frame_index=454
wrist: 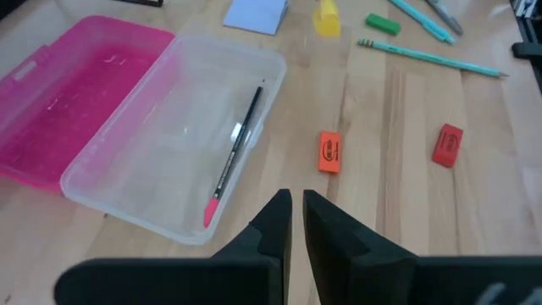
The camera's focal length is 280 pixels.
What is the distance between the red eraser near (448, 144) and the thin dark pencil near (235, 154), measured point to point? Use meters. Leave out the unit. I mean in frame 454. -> 0.215
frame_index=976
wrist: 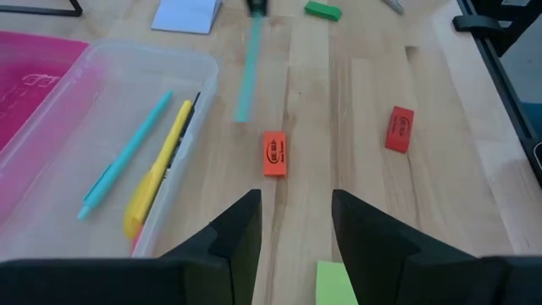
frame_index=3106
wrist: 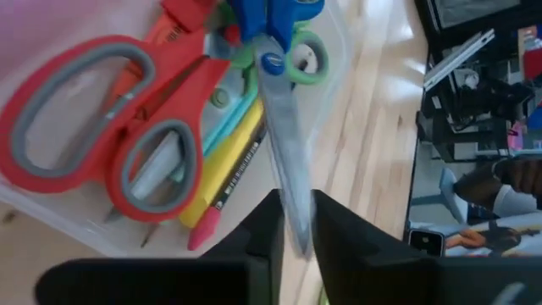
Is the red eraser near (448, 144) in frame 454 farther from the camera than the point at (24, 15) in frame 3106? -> yes
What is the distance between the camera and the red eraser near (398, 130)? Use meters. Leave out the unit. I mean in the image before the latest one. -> 0.259
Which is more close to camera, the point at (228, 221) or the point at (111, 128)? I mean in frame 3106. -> point at (111, 128)
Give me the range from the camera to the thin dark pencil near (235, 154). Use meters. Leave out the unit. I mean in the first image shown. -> 0.265
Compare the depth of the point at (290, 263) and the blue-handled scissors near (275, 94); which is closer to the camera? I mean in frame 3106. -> blue-handled scissors near (275, 94)
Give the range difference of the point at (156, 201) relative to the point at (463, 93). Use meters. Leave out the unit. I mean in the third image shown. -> -0.584
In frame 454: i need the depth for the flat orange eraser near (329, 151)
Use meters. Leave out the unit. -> 0.269
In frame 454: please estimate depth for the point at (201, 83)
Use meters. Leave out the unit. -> 0.319
